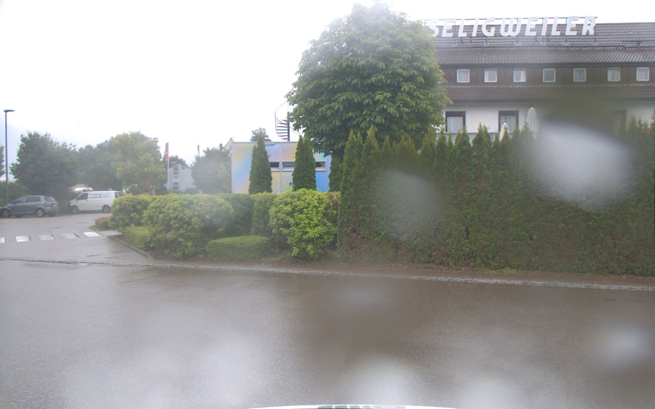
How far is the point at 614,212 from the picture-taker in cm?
1094

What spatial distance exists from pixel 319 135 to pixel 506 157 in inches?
291

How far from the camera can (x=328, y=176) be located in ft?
94.2

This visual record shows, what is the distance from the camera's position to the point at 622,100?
1274 inches

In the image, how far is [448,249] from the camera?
1221 cm

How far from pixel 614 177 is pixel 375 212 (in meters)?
5.02

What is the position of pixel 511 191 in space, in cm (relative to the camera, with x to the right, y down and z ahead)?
(378, -19, 1167)

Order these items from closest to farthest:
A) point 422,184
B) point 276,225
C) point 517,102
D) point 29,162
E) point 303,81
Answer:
point 422,184 < point 276,225 < point 303,81 < point 517,102 < point 29,162

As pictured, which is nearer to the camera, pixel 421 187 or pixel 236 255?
pixel 421 187

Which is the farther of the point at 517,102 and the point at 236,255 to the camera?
the point at 517,102

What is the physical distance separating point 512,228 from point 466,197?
1138 mm

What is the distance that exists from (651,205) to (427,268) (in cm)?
458

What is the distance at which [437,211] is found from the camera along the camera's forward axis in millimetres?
12300

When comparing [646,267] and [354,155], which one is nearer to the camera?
[646,267]

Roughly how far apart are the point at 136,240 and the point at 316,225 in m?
7.44

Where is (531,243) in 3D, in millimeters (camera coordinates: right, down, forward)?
(4169, 841, 11548)

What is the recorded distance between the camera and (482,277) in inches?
437

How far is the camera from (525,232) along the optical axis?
11579 millimetres

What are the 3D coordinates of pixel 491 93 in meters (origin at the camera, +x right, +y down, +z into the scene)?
(9.50, -6.15, 33.01)

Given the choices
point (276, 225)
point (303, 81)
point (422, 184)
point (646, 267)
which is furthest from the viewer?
point (303, 81)

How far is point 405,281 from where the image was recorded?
495 inches

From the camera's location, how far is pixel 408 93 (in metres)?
17.8

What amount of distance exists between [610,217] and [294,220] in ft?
22.6
